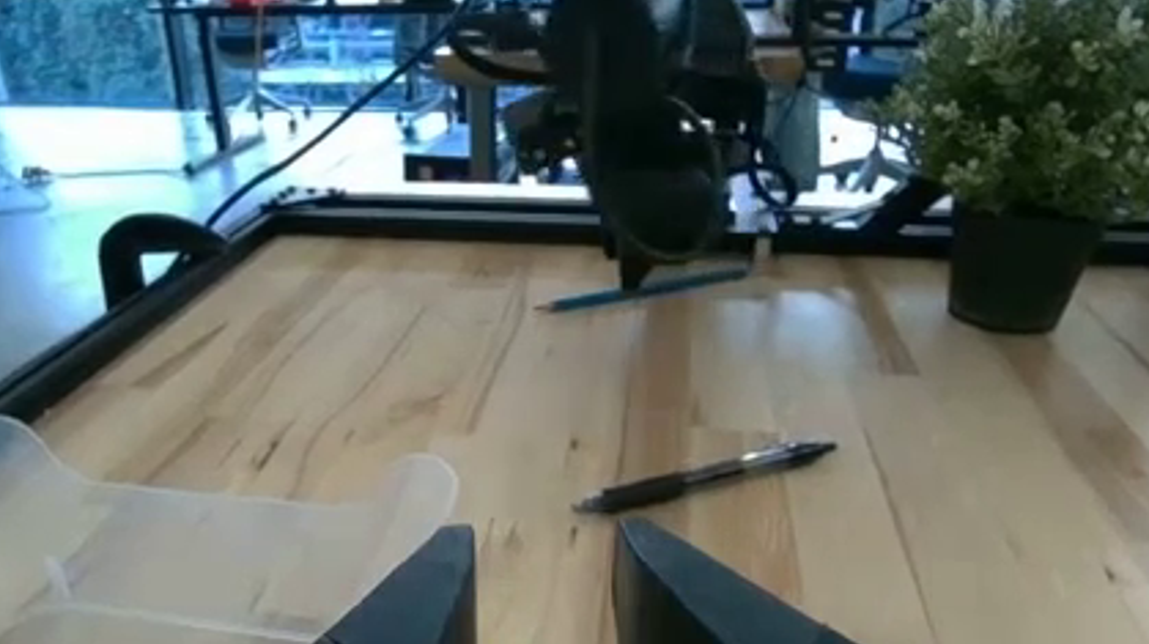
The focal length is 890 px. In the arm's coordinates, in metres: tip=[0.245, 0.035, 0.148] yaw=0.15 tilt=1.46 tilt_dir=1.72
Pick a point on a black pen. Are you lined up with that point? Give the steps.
Black pen: at (793, 453)
Spot straight below the gripper: below the picture
Offset right in the picture ≈ 0.153 m
Offset up in the picture ≈ 0.291 m
Picture right, in the arm's axes = (cos(yaw), sin(yaw)) = (cos(0.15), sin(0.15)) = (0.989, 0.149)
Picture up, in the arm's axes = (-sin(yaw), cos(yaw)) = (-0.149, 0.989)
Move = offset right * picture right + offset up * picture up = 0.153 * (0.989, 0.149) + 0.291 * (-0.149, 0.989) = (0.108, 0.311) m
New position = tip + move = (0.245, 0.035) + (0.108, 0.311) = (0.353, 0.346) m
Distance to move = sqrt(0.108^2 + 0.311^2) = 0.329 m
Lined up (within 0.02 m)? 0.329 >= 0.02, so no
